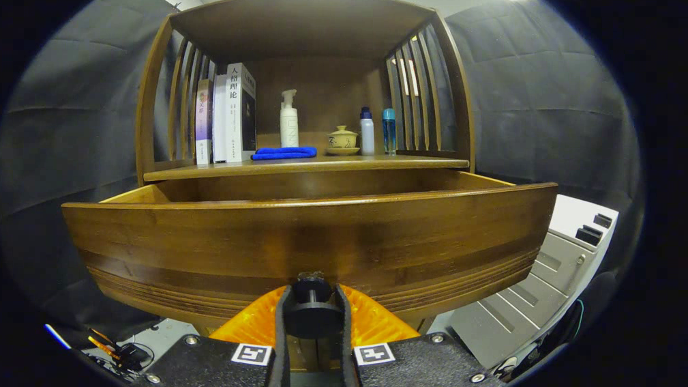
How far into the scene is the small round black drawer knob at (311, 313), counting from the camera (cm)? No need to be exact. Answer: 11 centimetres
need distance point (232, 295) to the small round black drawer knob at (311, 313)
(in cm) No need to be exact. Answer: 7 centimetres
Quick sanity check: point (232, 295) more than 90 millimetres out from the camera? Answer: Yes
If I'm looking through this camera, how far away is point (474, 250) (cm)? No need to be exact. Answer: 17 centimetres
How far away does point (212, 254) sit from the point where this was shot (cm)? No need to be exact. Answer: 13 centimetres
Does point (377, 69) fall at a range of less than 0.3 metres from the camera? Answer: No
